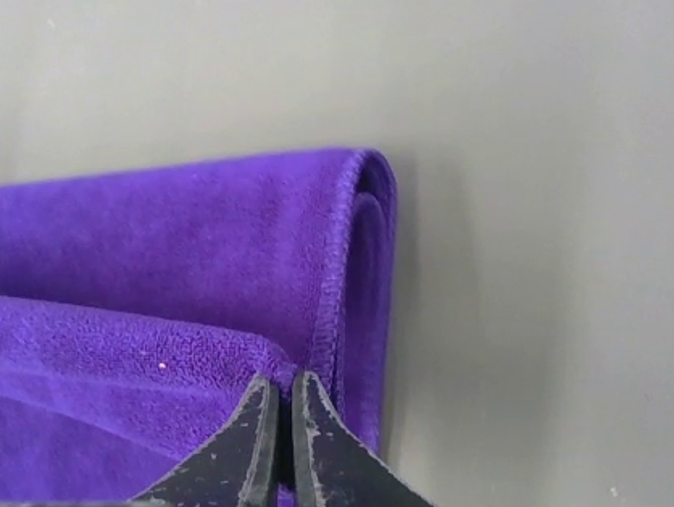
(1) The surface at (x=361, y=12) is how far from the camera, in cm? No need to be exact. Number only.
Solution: 24
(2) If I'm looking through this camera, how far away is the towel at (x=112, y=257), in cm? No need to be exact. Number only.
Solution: 22
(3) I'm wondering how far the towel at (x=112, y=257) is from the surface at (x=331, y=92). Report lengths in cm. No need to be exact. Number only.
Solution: 10
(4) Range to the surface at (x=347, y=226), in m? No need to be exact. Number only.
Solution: 0.19
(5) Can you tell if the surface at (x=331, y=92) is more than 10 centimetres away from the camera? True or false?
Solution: true
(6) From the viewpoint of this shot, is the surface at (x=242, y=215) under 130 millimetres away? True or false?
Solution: false
